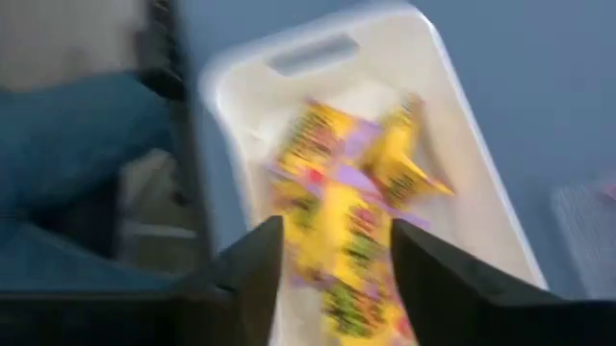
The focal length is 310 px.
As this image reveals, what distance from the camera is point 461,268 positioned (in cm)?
7.0

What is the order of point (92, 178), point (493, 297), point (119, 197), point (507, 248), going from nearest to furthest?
point (493, 297)
point (507, 248)
point (92, 178)
point (119, 197)

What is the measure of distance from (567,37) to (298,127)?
22.9 centimetres

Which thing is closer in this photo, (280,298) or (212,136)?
(280,298)

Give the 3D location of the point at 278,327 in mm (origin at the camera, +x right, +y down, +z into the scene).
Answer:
(-18, 86, 175)

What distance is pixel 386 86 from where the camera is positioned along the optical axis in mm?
248

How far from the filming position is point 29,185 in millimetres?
537

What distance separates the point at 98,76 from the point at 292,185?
54.4cm

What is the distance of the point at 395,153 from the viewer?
204mm

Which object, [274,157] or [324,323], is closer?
[324,323]

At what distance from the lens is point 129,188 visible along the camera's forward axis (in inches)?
41.55

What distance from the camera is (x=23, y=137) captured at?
0.52 metres

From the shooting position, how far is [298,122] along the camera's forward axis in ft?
0.76

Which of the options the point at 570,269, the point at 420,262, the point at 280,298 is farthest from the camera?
the point at 570,269

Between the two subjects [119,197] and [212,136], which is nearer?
[212,136]

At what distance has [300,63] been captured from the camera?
0.712ft

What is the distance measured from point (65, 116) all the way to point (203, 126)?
1.398 ft

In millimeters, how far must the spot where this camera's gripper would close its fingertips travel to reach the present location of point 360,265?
101

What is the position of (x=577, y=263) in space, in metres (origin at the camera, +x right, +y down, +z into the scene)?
(0.188, 0.063, 0.218)

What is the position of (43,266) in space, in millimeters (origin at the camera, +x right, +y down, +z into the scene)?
(-410, 142, 475)

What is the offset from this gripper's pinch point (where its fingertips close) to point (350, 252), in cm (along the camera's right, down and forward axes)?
(1.5, 3.1, 9.0)

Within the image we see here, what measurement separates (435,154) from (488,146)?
5.8 cm

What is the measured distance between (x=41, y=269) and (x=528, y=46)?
67.2cm

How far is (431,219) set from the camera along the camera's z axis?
23.2 centimetres

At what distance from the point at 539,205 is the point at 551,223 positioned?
0.01 meters

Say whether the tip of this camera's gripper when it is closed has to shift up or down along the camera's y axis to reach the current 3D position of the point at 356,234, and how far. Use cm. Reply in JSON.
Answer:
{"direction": "down", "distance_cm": 2.1}

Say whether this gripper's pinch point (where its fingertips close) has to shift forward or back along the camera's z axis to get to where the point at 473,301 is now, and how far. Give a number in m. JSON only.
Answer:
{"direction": "back", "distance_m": 0.048}
